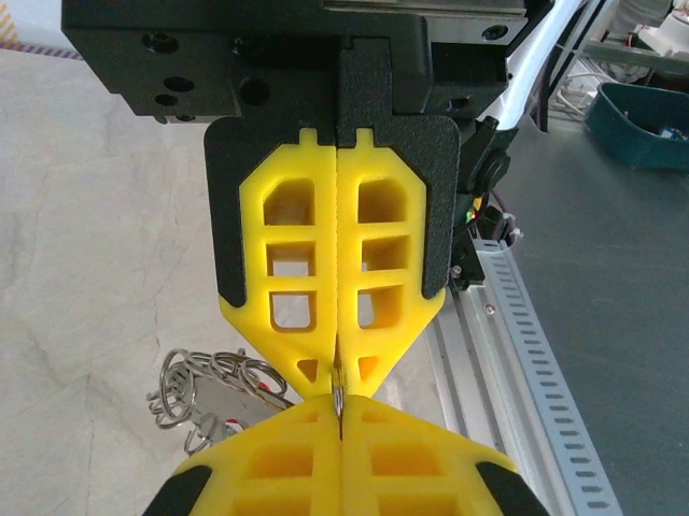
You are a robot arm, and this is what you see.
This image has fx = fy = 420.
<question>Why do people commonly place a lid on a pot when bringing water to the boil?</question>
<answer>A lid traps heat and steam, so the water boils sooner.</answer>
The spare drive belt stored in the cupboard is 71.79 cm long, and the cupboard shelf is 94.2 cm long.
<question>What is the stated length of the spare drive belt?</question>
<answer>The spare drive belt is stated to be 71.79 cm long.</answer>
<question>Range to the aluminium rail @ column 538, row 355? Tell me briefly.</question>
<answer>Around 16.0 in.</answer>
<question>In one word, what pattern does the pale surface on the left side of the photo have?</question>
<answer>Marbled</answer>
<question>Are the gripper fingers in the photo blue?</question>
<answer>No, the gripper fingers are yellow.</answer>
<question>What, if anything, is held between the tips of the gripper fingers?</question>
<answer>A small, thin metallic object</answer>
